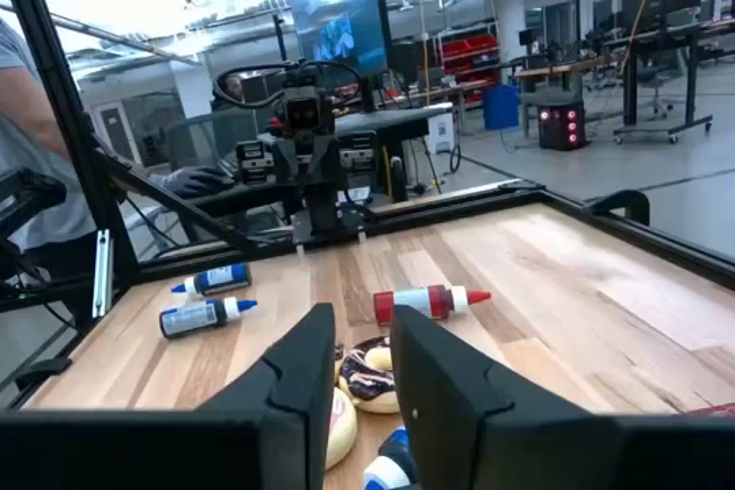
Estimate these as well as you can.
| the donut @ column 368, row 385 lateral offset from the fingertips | Right by 0.025 m |
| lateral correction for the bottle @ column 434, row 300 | Right |
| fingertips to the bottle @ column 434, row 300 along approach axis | 0.314 m |
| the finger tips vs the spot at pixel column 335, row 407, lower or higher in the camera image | Higher |
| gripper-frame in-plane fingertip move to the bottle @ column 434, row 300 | Right by 0.105 m; down by 0.156 m |
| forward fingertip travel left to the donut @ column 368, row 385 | 0.194 m |
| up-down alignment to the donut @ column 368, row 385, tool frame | Down by 0.170 m |
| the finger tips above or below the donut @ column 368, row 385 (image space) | Above |
